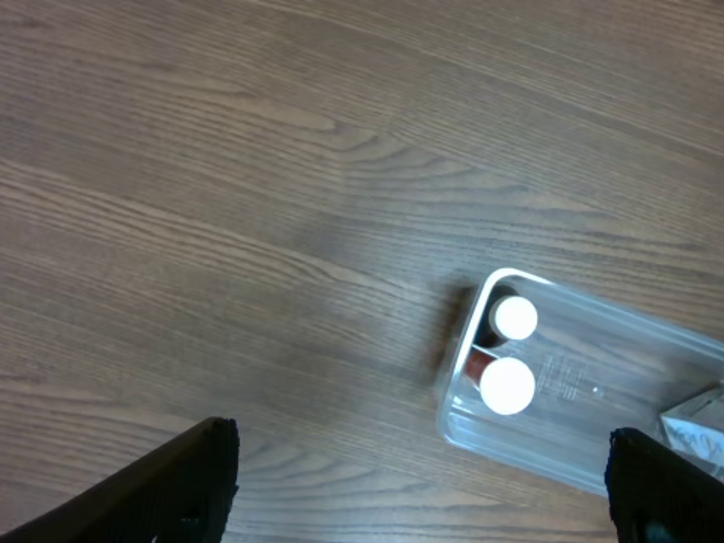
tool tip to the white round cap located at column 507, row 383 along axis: 16.9 centimeters.
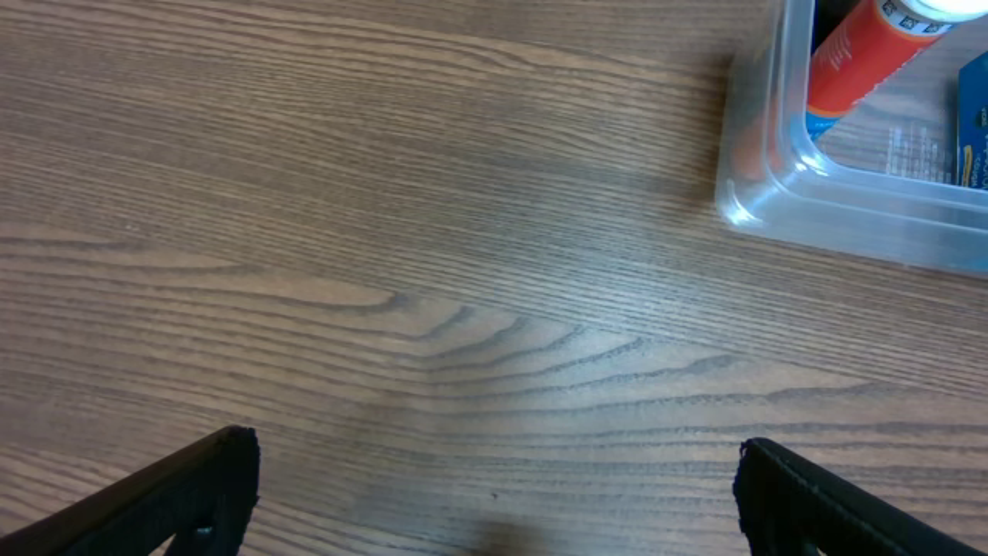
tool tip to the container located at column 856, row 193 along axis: 11.2 centimeters.
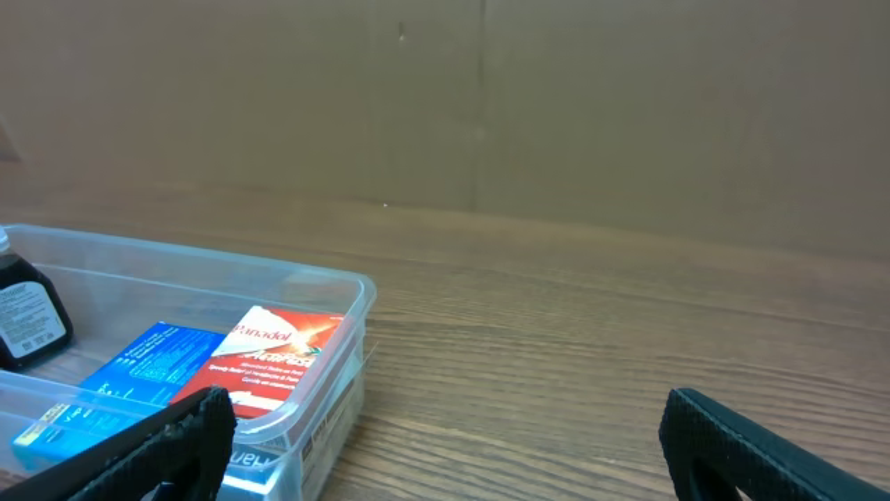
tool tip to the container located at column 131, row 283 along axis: 23.0 centimeters.
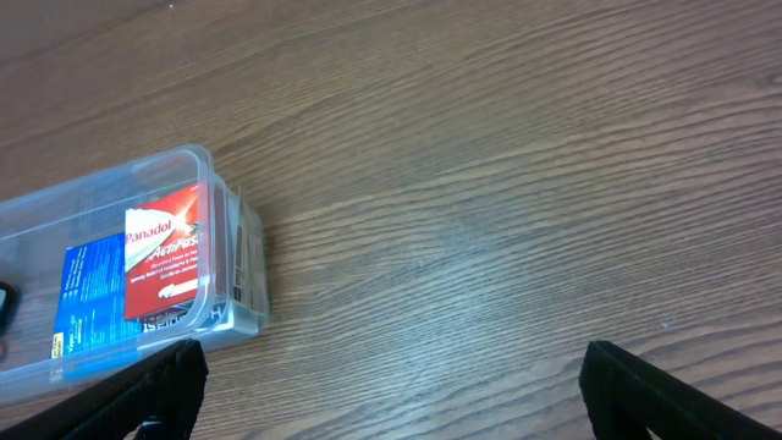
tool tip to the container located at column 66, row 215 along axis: 21.3 centimeters.
